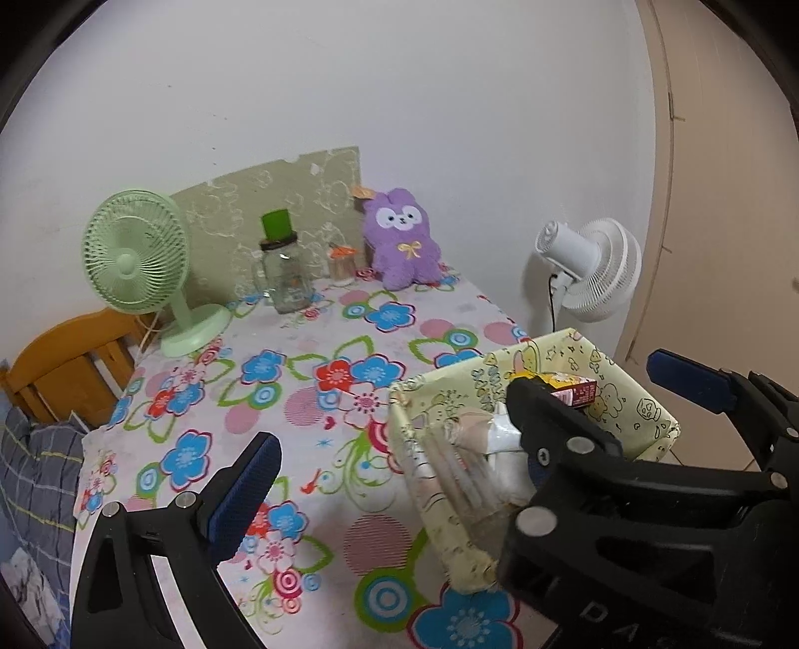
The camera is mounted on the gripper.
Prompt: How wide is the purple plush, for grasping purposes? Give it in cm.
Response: 11.7 centimeters

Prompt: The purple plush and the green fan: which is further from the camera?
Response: the purple plush

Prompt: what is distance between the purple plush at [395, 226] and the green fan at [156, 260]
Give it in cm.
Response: 43.2 centimeters

